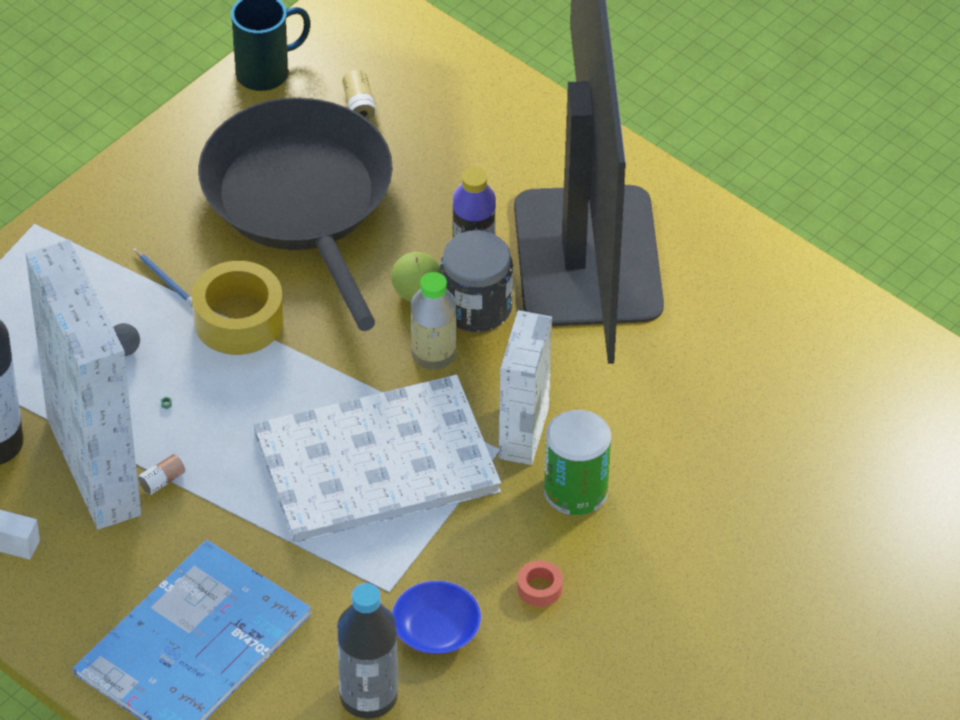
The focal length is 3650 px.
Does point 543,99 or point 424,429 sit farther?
point 543,99

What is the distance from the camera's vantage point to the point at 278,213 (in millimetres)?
4500

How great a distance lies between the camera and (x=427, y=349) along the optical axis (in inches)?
170.08

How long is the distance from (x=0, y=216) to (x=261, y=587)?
4.507 ft

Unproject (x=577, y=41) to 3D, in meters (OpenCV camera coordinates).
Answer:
(0.118, -0.386, 4.431)

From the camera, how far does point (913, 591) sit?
4.143 m

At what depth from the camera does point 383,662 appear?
3.952m

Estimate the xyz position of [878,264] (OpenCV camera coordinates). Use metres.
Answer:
(0.577, -0.138, 5.287)

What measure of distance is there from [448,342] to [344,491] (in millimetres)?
239

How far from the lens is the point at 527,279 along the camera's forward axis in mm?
4427

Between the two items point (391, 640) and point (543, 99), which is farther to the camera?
point (543, 99)

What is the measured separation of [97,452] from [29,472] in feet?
0.613

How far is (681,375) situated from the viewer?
434.5 cm

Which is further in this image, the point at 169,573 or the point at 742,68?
the point at 742,68

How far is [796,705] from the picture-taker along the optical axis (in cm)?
404.2

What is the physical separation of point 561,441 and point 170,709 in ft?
1.759

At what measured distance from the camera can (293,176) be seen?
14.896ft
